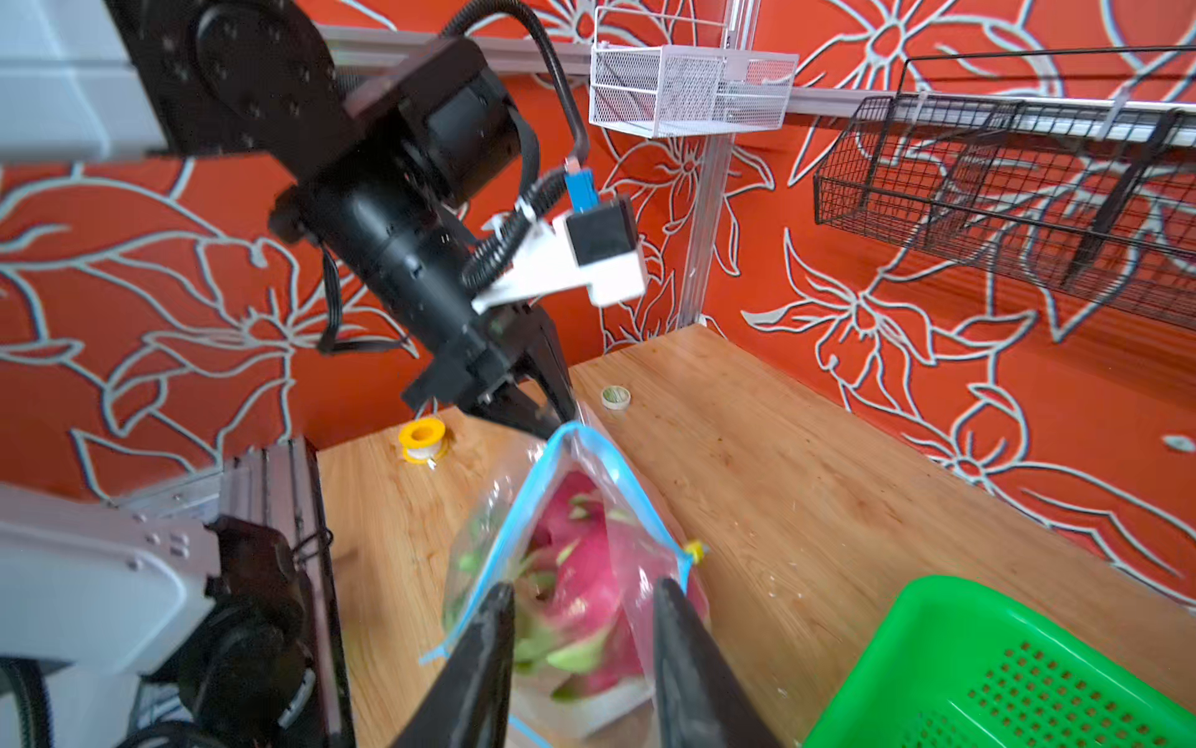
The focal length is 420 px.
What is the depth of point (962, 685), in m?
0.344
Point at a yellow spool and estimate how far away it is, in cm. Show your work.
Position in the image: (421, 437)
Opposite edges: (402, 446), (445, 436)
Size in the image = sqrt((445 - 402)^2 + (446 - 436)^2) = 44 px
Physical size ≈ 5.4 cm
Distance from the camera = focal length * physical size / size in the image = 420 * 5.4 / 44 = 51.5 cm
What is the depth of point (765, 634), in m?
0.387
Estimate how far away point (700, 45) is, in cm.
66.7
